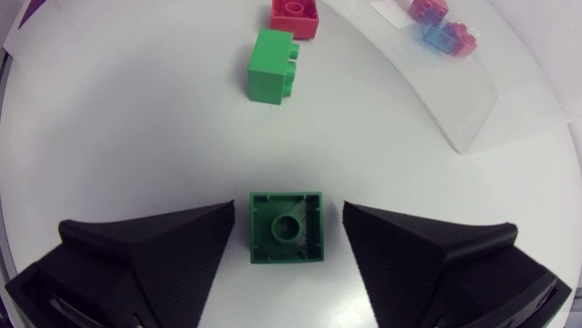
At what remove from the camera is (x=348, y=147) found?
0.134 m

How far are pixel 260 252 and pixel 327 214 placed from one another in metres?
0.043

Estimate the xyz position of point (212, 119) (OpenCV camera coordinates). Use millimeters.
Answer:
(-47, -25, 128)

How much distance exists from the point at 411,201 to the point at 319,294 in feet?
0.257

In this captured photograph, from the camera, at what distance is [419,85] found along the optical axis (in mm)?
154

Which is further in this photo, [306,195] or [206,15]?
[206,15]

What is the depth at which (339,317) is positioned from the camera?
10.8cm

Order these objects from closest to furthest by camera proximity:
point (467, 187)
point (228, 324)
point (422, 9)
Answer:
point (228, 324)
point (467, 187)
point (422, 9)

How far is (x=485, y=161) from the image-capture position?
0.481 feet

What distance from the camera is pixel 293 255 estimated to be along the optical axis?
0.100m

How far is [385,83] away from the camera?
0.150 meters

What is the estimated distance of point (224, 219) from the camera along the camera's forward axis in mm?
99

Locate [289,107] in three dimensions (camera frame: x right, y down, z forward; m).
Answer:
(-0.001, -0.034, 0.136)

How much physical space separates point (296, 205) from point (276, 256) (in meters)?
0.026

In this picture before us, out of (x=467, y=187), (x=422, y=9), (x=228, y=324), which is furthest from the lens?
(x=422, y=9)

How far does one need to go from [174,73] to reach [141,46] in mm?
51

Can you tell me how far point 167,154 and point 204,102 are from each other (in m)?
0.039

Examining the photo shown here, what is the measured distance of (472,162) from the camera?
0.144 m

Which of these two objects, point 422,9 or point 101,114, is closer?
point 101,114

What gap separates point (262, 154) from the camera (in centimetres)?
12.7

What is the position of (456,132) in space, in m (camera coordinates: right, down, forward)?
(0.133, -0.023, 0.148)

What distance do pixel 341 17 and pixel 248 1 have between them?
0.266 ft
